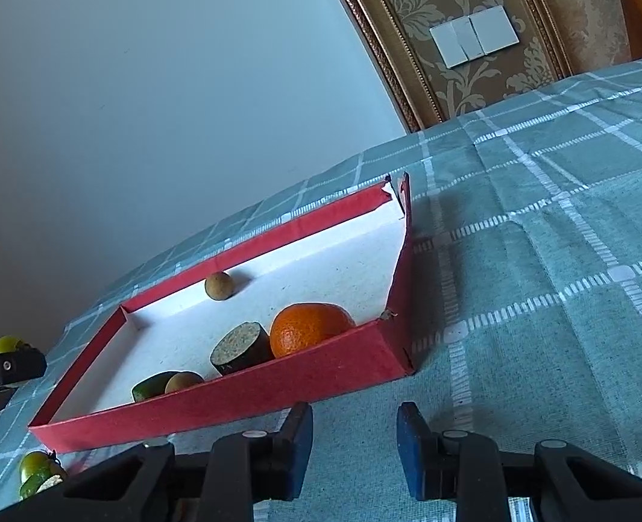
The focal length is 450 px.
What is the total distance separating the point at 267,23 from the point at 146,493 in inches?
35.89

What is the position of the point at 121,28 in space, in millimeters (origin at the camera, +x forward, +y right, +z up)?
(800, -427, 499)

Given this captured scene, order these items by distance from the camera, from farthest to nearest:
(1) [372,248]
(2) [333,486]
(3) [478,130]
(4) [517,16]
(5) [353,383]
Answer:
(4) [517,16], (3) [478,130], (1) [372,248], (5) [353,383], (2) [333,486]

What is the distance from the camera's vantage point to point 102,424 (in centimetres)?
25.8

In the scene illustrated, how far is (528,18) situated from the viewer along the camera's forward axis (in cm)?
76.8

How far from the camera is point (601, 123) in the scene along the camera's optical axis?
348 millimetres

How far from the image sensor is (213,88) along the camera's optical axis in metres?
0.86

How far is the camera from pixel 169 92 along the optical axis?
85.5 centimetres

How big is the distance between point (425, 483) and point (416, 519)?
55mm

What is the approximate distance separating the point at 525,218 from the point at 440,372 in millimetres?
136

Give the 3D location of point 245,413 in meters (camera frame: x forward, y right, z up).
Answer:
(0.227, -0.041, -0.080)

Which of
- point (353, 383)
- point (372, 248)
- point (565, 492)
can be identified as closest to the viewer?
point (565, 492)

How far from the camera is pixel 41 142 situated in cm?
86.9

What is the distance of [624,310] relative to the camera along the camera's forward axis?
0.16 m

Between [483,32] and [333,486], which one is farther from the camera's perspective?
[483,32]

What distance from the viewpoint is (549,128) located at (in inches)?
15.80

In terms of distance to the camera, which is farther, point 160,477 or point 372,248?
point 372,248

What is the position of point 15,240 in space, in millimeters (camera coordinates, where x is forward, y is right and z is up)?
(930, -754, 69)

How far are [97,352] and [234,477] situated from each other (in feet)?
1.27

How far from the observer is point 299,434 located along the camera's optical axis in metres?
0.11

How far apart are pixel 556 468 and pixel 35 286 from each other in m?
1.18

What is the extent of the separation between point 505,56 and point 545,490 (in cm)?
92.1
